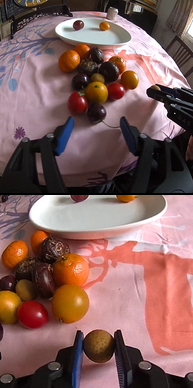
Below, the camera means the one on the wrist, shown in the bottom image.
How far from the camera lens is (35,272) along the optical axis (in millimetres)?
163

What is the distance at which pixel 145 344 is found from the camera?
0.139m

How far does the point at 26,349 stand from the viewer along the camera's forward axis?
0.145 metres

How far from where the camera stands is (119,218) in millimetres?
257

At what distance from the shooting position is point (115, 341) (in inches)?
4.25

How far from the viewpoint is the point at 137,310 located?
0.527 ft

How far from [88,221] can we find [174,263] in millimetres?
160

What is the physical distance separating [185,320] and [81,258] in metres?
0.129

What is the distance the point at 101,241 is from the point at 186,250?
126 mm

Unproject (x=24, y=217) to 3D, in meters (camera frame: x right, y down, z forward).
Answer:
(-0.168, -0.173, 0.323)

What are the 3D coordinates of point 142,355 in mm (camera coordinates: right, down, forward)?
(41, 57, 132)

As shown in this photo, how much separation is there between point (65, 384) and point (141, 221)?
200 millimetres

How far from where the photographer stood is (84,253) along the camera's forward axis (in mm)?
218

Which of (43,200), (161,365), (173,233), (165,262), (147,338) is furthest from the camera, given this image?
(43,200)

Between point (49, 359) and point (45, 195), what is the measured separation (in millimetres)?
330

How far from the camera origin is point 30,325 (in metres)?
0.147

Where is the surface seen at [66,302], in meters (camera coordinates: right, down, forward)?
(-0.026, 0.009, 0.141)

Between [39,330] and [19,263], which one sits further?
[19,263]

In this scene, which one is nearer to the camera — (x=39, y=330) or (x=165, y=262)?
(x=39, y=330)

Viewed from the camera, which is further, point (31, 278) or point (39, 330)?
point (31, 278)

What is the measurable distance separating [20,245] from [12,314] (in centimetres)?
10.2

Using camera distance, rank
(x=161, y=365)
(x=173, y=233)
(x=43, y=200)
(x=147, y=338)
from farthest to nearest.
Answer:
(x=43, y=200) → (x=173, y=233) → (x=147, y=338) → (x=161, y=365)

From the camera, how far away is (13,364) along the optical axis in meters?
0.135
